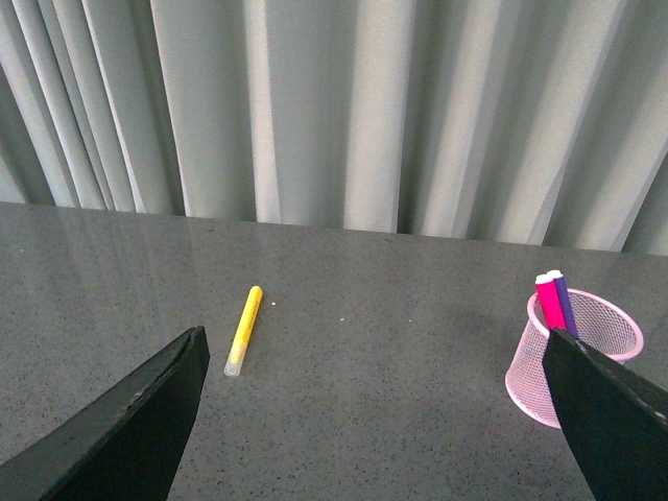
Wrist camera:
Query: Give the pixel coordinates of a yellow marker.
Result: (242, 329)
